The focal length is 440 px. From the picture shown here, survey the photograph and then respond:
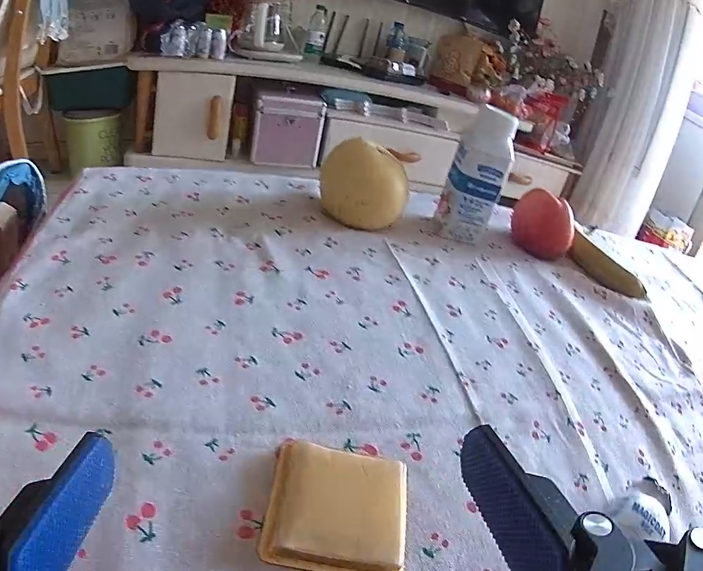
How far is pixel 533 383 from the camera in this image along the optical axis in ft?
0.908

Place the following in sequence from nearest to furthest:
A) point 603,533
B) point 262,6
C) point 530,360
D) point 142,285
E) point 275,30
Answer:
point 603,533 < point 142,285 < point 530,360 < point 262,6 < point 275,30

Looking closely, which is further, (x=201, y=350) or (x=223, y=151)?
(x=223, y=151)

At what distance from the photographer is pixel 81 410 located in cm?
17.3

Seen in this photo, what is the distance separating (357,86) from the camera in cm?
132.5

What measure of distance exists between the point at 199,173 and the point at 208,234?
0.428 ft

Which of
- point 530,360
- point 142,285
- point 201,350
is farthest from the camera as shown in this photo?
point 530,360

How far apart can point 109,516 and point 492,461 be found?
5.80 inches

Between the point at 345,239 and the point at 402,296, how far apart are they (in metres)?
0.080

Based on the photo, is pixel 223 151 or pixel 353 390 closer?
pixel 353 390

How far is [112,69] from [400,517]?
143.5 centimetres

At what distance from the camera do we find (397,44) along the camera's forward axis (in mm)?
1474

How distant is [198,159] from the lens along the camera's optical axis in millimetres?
1296

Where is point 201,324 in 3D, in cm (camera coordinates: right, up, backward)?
(-8.8, -2.3, -24.5)

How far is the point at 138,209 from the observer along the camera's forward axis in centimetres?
33.9

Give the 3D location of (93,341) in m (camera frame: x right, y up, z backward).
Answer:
(-0.143, -0.030, -0.210)

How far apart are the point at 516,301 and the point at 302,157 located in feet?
3.691

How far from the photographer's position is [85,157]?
3.973ft

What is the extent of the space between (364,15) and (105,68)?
950 millimetres

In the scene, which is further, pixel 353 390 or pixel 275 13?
pixel 275 13

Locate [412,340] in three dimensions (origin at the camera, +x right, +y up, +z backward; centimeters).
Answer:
(4.0, -3.6, -28.2)

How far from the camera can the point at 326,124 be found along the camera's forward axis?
1.334 metres

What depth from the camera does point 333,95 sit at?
1353mm
